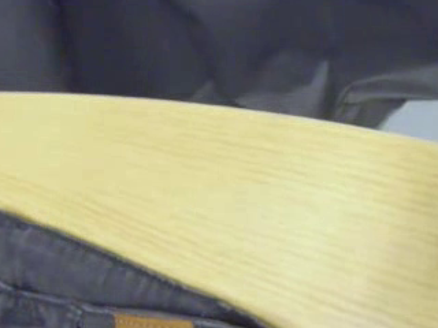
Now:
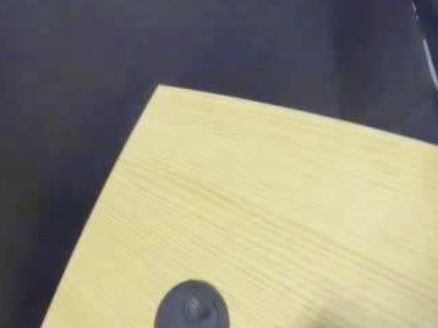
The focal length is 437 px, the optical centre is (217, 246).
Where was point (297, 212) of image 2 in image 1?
out of view
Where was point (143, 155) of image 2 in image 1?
out of view
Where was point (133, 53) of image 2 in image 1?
out of view
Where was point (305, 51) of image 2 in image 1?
[30, 56]
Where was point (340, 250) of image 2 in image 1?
out of view
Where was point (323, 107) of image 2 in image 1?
[52, 95]
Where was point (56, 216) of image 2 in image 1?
out of view
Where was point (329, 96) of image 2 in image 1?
[55, 86]
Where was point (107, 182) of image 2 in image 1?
out of view
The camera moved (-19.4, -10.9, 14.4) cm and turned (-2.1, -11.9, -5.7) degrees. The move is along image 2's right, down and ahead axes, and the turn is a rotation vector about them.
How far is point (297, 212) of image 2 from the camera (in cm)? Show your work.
Match in image 1: out of view, so can't triangulate
Depth by eye ~ 22.0 cm
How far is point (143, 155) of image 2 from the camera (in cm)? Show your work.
Match in image 1: out of view, so can't triangulate
Depth by eye ~ 31.6 cm
